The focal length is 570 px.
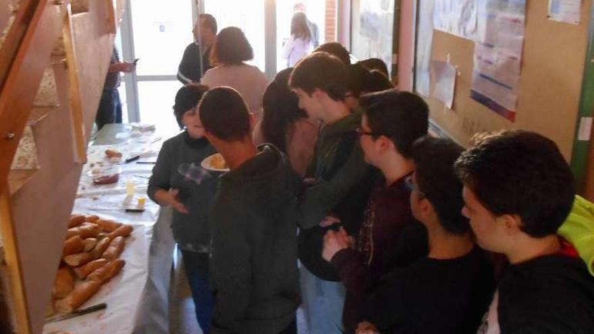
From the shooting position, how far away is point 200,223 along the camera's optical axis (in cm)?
220

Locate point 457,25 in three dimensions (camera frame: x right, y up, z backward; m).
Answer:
(0.68, 0.60, -2.41)

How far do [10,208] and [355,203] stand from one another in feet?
3.27

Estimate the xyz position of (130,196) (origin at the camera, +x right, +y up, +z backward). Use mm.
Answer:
(-825, -144, -2838)

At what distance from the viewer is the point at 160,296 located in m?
2.41

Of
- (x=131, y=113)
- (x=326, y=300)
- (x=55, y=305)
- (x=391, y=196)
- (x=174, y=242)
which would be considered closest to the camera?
(x=391, y=196)

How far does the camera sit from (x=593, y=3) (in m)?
1.41

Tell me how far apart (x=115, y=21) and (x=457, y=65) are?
1.46m

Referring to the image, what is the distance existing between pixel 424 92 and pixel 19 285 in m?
2.25

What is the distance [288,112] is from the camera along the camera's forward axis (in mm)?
2270

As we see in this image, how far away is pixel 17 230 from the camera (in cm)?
121

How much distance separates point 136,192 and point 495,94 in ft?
5.88

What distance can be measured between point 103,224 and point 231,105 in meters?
1.07

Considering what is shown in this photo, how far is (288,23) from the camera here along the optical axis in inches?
243

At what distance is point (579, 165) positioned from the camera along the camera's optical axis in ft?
4.93

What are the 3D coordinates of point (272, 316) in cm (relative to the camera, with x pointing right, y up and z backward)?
(-8, -46, -177)

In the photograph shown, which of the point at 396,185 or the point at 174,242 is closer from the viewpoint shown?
the point at 396,185

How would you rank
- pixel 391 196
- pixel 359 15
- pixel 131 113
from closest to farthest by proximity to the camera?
pixel 391 196, pixel 359 15, pixel 131 113

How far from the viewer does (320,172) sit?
1866 mm

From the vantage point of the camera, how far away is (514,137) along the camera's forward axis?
1.02 meters

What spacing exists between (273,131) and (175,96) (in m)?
0.41

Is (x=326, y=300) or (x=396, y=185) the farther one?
(x=326, y=300)

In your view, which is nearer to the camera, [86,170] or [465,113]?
[465,113]
